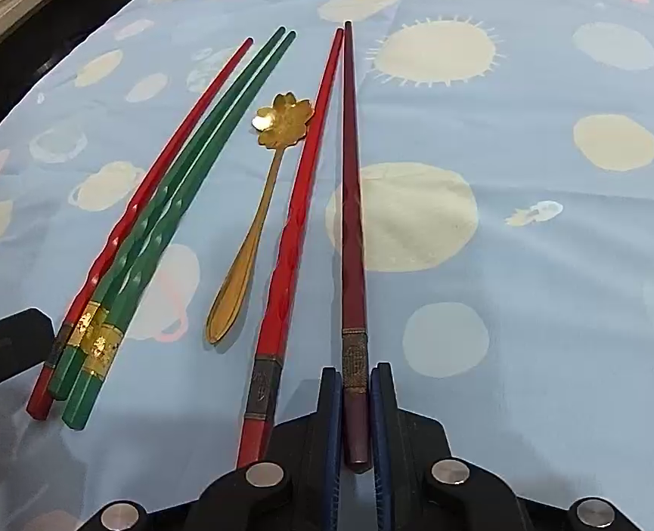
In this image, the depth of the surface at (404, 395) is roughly 12.3 centimeters.
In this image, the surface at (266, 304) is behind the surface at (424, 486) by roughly 7.8 centimeters.
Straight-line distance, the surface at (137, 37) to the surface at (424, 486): 38.8 centimeters.
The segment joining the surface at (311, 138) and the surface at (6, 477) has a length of 18.6 centimeters.
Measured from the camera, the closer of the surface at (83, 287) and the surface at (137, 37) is the surface at (83, 287).
